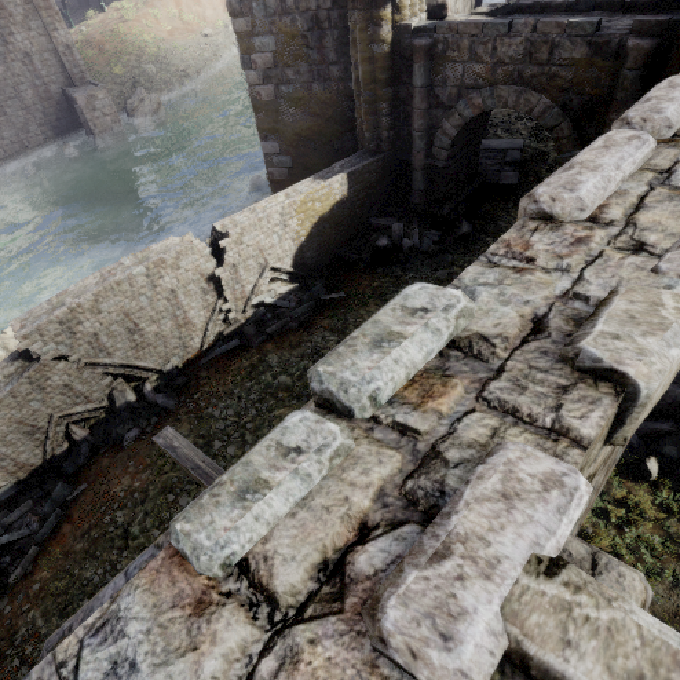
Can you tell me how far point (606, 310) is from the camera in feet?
4.91

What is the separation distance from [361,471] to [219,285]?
10599mm

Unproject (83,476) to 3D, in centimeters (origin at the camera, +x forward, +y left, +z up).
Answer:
(964, 585, -313)

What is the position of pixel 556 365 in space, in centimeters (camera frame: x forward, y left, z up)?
(144, -69, -8)

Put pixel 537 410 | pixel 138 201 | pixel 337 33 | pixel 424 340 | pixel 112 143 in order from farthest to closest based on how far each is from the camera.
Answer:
pixel 112 143 → pixel 138 201 → pixel 337 33 → pixel 424 340 → pixel 537 410

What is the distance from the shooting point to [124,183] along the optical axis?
27584 mm

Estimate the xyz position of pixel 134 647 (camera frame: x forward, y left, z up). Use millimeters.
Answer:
(969, 477, -713)

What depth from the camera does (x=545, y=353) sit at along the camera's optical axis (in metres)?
1.49

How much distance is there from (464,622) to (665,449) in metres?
8.94

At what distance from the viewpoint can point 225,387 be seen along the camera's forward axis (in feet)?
34.5

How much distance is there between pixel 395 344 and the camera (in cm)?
147

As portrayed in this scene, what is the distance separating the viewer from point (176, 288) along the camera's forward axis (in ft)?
34.4

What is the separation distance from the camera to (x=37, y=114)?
30.2 meters

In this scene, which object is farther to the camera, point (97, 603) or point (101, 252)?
point (101, 252)

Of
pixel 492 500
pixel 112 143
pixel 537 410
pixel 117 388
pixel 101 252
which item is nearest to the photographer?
pixel 492 500

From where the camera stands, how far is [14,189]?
2805 centimetres

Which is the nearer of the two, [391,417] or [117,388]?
[391,417]

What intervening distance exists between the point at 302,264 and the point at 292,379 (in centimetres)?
368

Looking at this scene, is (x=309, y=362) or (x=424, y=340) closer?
(x=424, y=340)

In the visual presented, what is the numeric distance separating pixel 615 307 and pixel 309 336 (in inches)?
391

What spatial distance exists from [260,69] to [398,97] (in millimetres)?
4643

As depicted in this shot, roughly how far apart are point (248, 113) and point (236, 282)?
25173 millimetres

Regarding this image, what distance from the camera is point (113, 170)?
28.8 metres
